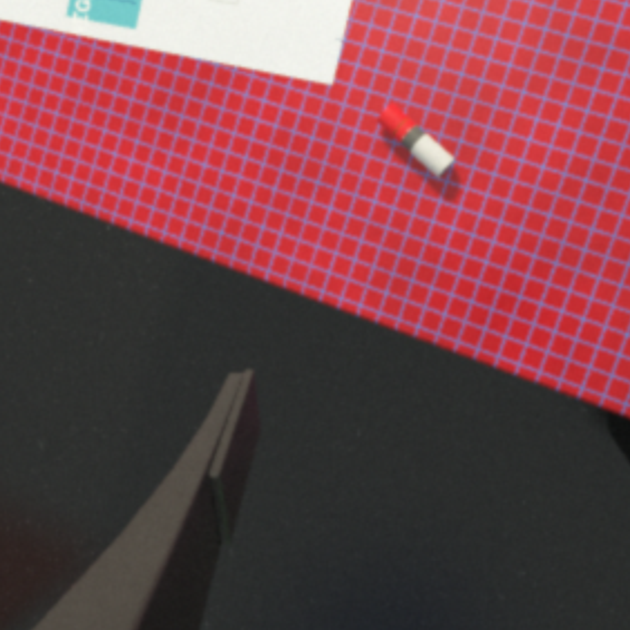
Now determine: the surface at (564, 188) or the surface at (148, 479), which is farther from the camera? The surface at (148, 479)
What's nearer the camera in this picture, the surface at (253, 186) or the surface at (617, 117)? The surface at (617, 117)
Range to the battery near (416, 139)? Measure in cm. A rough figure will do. 33 cm
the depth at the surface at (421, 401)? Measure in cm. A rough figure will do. 114 cm
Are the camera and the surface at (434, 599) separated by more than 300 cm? No
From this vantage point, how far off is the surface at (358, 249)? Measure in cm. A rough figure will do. 36 cm
